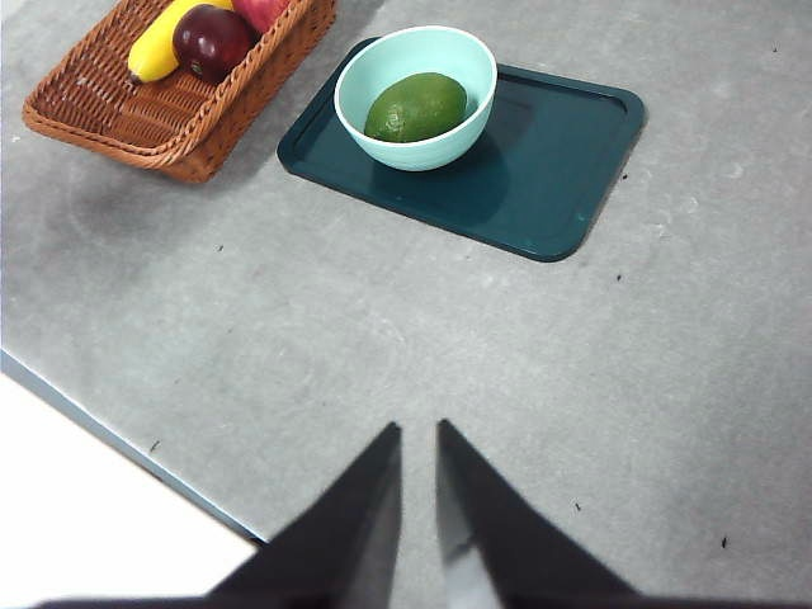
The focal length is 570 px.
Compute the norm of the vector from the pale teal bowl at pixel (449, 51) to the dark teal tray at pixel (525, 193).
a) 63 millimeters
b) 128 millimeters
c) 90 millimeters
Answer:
b)
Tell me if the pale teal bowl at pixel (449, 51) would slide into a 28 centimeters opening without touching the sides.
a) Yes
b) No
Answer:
a)
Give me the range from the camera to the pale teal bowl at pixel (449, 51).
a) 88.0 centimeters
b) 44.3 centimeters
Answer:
b)
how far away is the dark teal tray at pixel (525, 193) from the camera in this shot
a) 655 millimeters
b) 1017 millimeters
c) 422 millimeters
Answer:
c)
